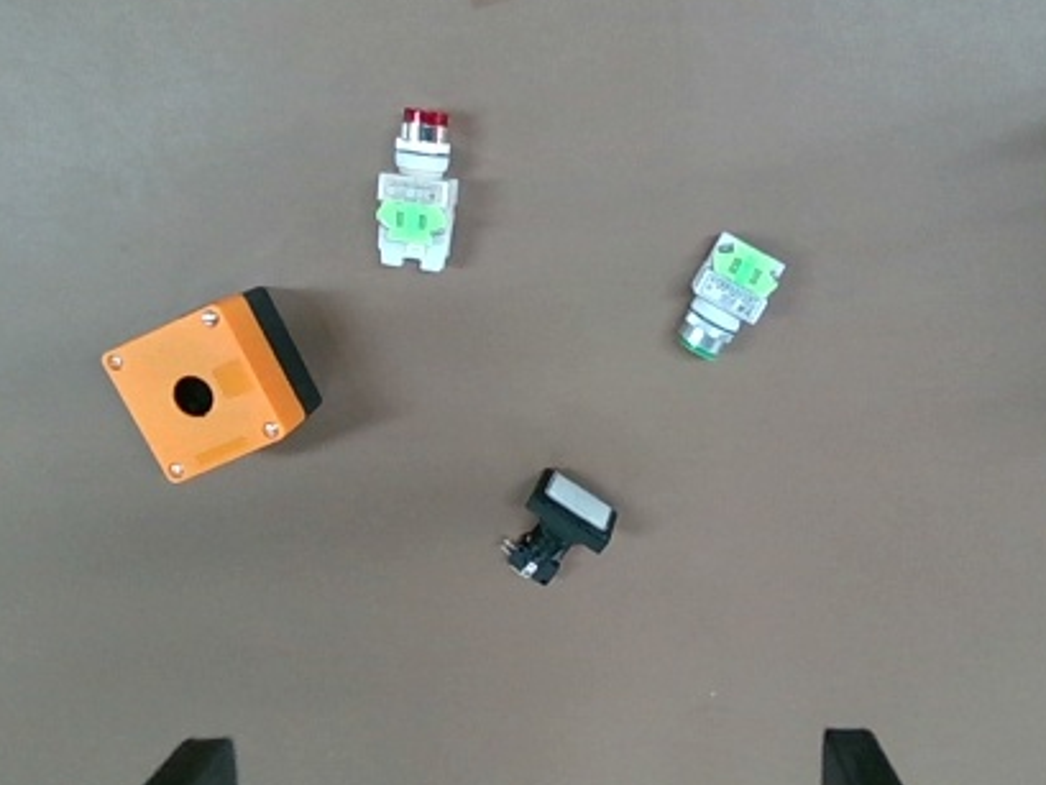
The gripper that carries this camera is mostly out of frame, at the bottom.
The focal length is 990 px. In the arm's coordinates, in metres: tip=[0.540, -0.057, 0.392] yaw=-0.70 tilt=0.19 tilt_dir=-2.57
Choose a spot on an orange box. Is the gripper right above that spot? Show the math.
Orange box: at (208, 384)
Spot straight below the gripper: (620, 303)
Offset right in the image ≈ -0.208 m
Offset up in the image ≈ -0.029 m
Image right, in the arm's axes = (cos(yaw), sin(yaw)) = (cos(-0.70), sin(-0.70)) = (0.765, -0.644)
Image up, in the arm's axes = (-sin(yaw), cos(yaw)) = (0.644, 0.765)
Move = offset right × image right + offset up × image up = -0.208 × (0.765, -0.644) + (-0.029) × (0.644, 0.765) = (-0.178, 0.112) m
New position = tip + move = (0.540, -0.057) + (-0.178, 0.112) = (0.362, 0.055) m
Distance to move = √((-0.178)² + 0.112²) = 0.210 m
Lined up (within 0.02 m)? 0.210 ≥ 0.02, so no
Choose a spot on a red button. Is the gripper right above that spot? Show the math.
Red button: at (420, 198)
Spot straight below the gripper: (620, 303)
Offset right in the image ≈ -0.102 m
Offset up in the image ≈ 0.061 m
Image right, in the arm's axes = (cos(yaw), sin(yaw)) = (cos(-0.70), sin(-0.70)) = (0.765, -0.644)
Image up, in the arm's axes = (-sin(yaw), cos(yaw)) = (0.644, 0.765)
Move = offset right × image right + offset up × image up = -0.102 × (0.765, -0.644) + 0.061 × (0.644, 0.765) = (-0.039, 0.112) m
New position = tip + move = (0.540, -0.057) + (-0.039, 0.112) = (0.501, 0.055) m
Distance to move = √((-0.039)² + 0.112²) = 0.119 m
Lined up (within 0.02 m)? 0.119 ≥ 0.02, so no
